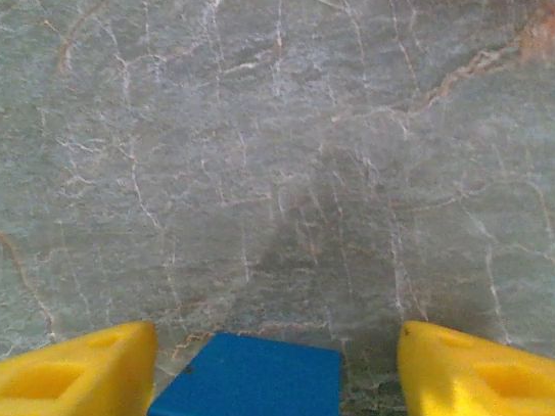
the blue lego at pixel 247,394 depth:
75mm
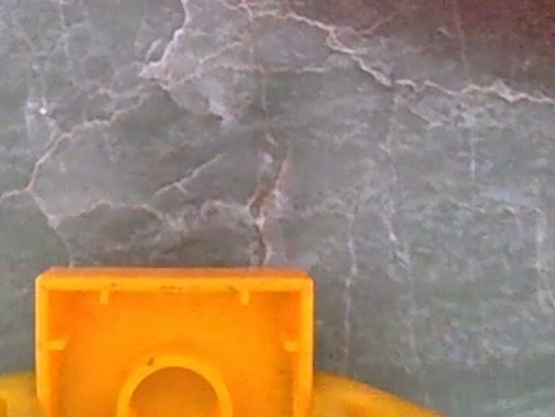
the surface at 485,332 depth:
106mm
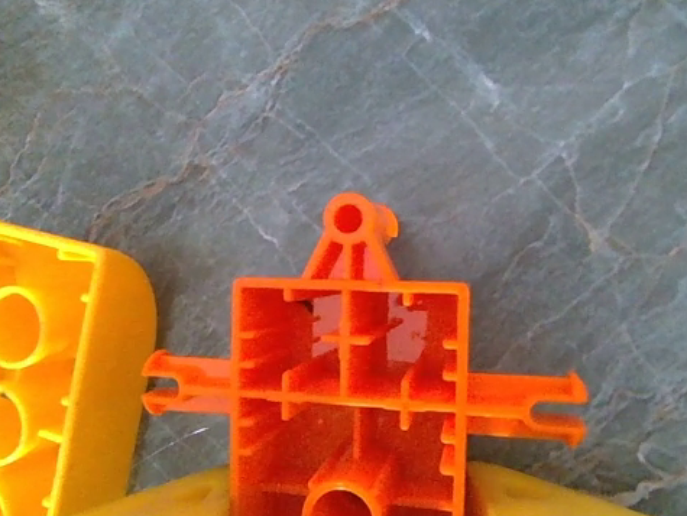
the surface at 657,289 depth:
85mm
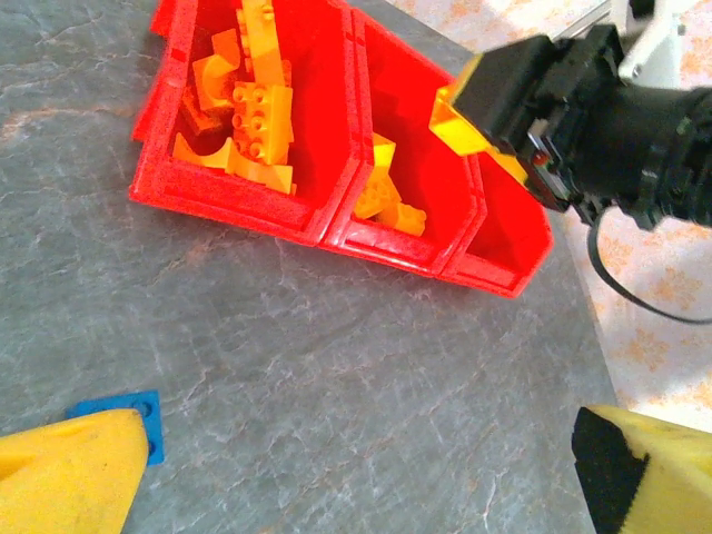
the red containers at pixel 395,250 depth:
336mm
